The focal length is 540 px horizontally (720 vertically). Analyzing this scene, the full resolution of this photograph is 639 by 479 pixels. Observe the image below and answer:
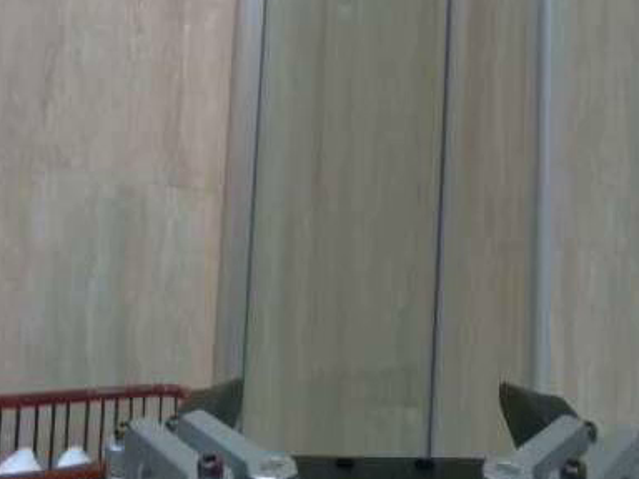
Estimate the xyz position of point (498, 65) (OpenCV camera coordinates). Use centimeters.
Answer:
(18.5, -13.5, 54.8)

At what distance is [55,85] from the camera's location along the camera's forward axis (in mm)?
679

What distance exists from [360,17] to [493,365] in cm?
38.0

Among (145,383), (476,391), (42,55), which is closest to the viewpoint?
(476,391)

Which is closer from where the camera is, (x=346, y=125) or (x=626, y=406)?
(x=346, y=125)

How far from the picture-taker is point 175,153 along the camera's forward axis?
2.510 ft

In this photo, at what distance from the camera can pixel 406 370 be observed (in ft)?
2.015

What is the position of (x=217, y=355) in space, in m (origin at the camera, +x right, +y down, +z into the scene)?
(-0.147, 0.125, 0.801)

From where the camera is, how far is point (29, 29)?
0.661m

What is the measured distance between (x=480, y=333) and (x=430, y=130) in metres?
0.178

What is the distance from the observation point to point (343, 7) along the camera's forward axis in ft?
2.434

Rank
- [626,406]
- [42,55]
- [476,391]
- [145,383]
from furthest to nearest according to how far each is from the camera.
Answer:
[626,406] > [145,383] > [42,55] > [476,391]

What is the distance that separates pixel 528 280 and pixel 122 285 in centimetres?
50.5

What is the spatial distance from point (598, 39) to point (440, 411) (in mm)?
994

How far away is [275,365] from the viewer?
2.627 ft

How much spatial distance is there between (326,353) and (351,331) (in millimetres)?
56

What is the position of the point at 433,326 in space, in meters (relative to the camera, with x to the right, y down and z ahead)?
(0.124, 0.070, 0.585)

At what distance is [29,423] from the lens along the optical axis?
650mm

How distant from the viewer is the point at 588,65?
4.131 feet

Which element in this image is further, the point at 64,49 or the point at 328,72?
the point at 328,72

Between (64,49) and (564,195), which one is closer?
(64,49)

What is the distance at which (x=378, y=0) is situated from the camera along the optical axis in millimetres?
684

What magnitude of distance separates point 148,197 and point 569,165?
38.70 inches
